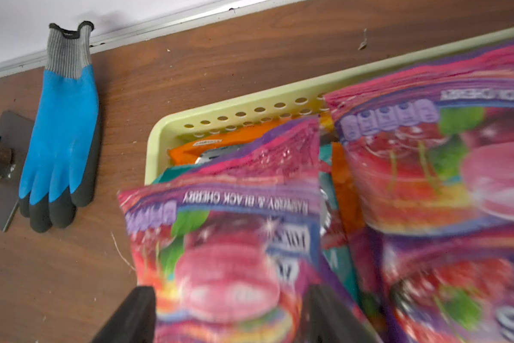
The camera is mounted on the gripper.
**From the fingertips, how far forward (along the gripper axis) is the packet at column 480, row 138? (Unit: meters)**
0.049

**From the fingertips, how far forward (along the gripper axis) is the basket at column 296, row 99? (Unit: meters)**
0.132

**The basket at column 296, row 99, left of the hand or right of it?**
right

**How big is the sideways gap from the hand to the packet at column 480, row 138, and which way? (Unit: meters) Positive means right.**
0.111

